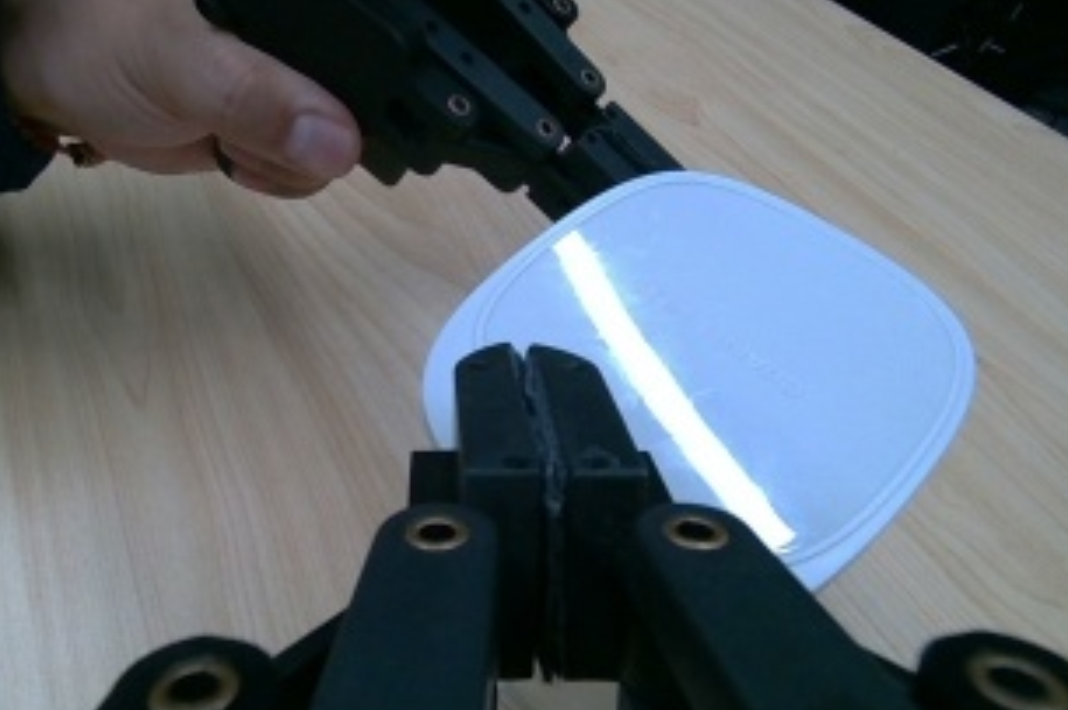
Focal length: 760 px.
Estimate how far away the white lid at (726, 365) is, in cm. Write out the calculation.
Actual span ≈ 7.0 cm
Opposite edges: (494, 276), (945, 450)
Span in the image = √((945 - 494)² + (450 - 276)²) = 483 px
Depth = focal length · actual span / span in the image = 760 · 7.0 / 483 = 11.0 cm
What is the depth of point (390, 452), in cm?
25.2
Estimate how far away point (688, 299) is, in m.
0.12
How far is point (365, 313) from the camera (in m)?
0.29
